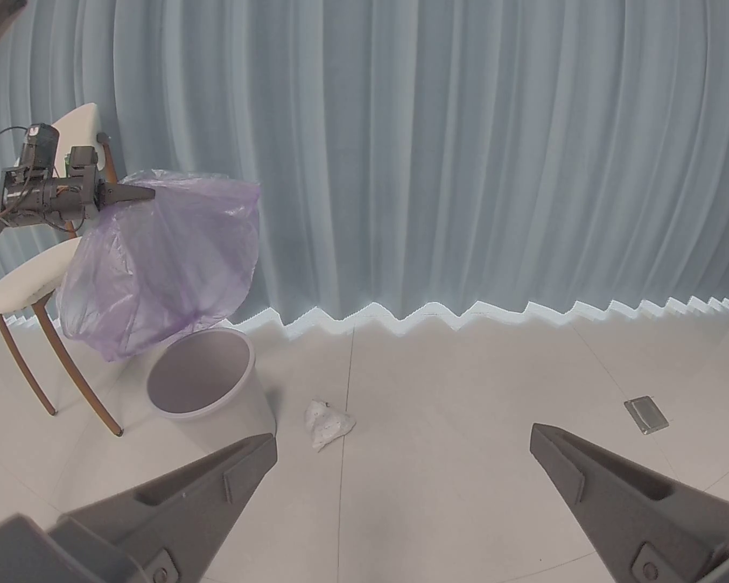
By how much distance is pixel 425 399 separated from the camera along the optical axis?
25.72 inches

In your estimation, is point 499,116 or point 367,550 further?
point 499,116

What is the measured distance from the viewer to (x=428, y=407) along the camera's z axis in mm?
631

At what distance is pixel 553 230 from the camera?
70.9 cm

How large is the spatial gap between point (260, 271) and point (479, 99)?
826 mm

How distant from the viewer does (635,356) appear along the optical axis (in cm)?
63.3

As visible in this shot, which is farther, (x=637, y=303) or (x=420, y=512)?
(x=637, y=303)

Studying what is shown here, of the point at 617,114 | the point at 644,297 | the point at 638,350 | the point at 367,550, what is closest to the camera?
the point at 367,550

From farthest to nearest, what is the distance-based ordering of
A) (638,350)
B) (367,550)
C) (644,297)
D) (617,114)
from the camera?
(644,297)
(638,350)
(617,114)
(367,550)

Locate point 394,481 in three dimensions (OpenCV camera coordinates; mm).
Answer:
(51, 383, 487)

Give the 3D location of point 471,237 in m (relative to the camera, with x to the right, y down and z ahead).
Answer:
(0.298, -0.154, 0.732)

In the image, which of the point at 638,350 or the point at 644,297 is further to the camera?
the point at 644,297

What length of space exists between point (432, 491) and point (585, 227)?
846mm

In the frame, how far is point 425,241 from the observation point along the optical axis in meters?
0.780

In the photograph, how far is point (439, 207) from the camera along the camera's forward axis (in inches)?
28.36

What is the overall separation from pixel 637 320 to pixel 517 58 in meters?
1.037

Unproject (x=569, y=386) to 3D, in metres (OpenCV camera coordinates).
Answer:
(0.559, 0.262, 0.607)

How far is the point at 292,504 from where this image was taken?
45.9cm

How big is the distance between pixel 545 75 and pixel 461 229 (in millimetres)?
478

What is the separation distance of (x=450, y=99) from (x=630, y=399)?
3.086 ft

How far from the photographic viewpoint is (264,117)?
2.073 ft

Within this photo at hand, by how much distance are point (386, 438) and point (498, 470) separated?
256 millimetres

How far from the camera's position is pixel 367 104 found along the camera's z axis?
2.037 ft
